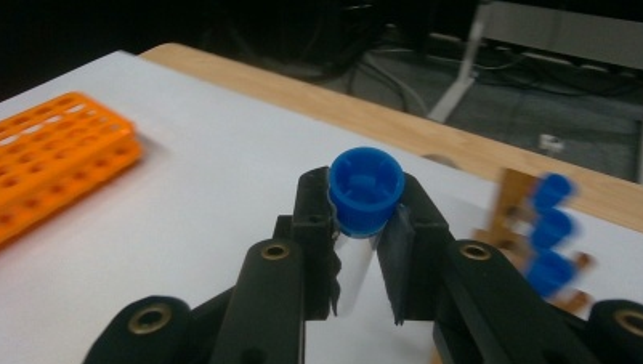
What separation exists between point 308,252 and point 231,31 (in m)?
1.676

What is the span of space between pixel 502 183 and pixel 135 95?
46.8 centimetres

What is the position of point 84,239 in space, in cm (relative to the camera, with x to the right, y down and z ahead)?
(-21.2, 5.2, 30.9)

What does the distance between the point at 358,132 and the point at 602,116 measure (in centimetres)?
157.0

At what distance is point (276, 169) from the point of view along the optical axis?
1.211 feet

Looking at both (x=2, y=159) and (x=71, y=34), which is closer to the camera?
(x=2, y=159)

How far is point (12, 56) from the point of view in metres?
0.926

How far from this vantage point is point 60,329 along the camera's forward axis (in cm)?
25.3

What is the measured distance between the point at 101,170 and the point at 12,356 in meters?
0.167

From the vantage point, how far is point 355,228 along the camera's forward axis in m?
0.087

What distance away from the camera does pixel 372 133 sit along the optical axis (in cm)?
44.2

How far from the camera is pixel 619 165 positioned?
1.279 meters

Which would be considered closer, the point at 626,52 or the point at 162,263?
the point at 162,263

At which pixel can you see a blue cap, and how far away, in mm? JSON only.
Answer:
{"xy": [366, 186], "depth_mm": 89}

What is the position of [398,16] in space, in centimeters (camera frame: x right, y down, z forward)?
(41.2, -88.5, 185.1)

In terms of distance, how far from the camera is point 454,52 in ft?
6.318

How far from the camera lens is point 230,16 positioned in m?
1.511

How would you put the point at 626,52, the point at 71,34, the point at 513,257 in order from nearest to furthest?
the point at 513,257 → the point at 71,34 → the point at 626,52
